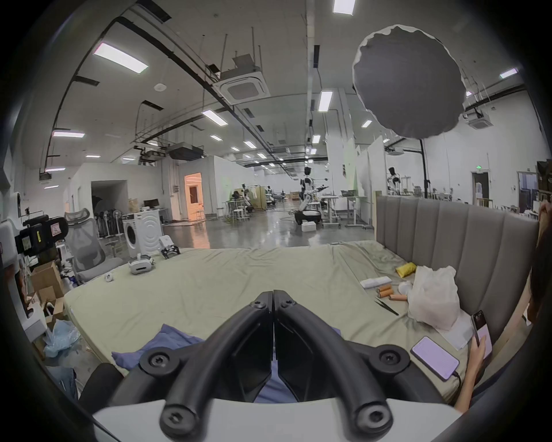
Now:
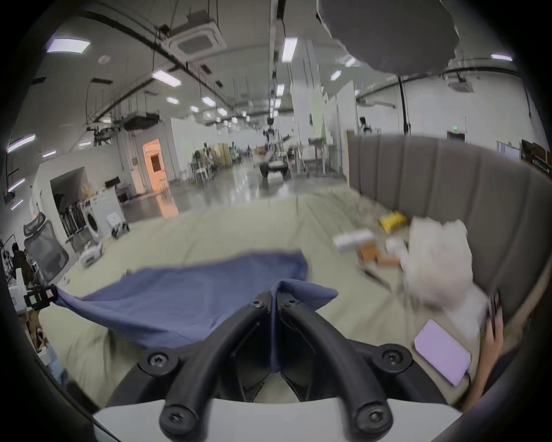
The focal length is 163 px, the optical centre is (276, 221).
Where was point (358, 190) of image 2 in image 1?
[383, 244]
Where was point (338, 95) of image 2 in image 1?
[369, 149]
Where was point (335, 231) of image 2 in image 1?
[362, 276]
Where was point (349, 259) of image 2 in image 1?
[370, 296]
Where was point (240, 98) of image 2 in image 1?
[278, 143]
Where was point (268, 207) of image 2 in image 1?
[309, 252]
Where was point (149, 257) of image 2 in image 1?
[208, 280]
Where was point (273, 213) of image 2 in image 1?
[314, 260]
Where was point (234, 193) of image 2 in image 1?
[265, 236]
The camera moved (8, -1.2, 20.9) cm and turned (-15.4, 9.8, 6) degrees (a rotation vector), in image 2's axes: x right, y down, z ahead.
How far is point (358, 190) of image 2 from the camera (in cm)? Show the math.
Same point in image 1: (383, 244)
Lens distortion: too large to triangulate
Depth ≈ 86.7 cm
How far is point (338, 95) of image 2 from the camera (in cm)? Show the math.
Same point in image 1: (369, 149)
Lens distortion: too large to triangulate
Depth ≈ 237.2 cm
